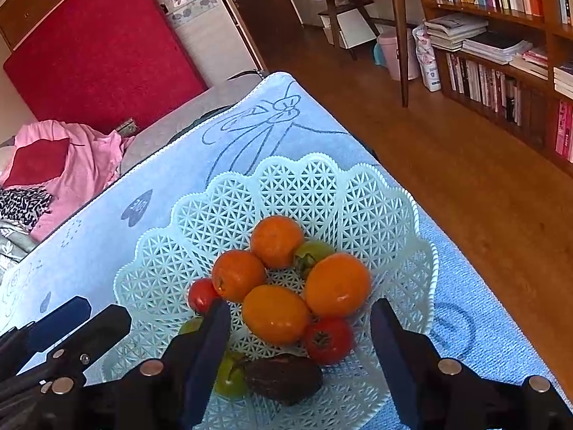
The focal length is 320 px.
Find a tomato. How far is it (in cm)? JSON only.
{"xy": [328, 339], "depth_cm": 16.1}
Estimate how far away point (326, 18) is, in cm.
251.8
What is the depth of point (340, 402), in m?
0.14
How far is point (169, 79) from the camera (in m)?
2.66
